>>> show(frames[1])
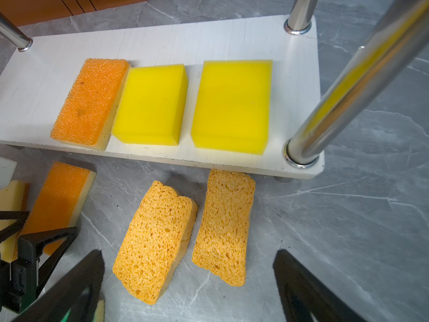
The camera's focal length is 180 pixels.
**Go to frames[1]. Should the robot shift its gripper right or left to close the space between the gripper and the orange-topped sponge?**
left

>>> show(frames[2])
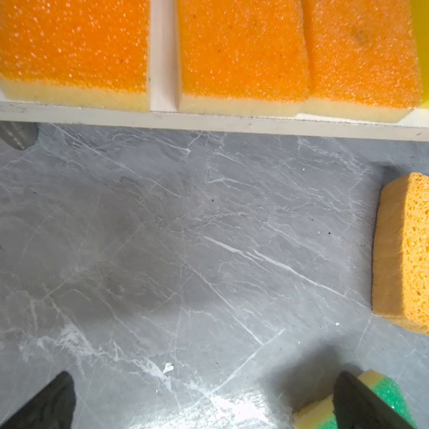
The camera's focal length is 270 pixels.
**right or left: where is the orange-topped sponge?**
left

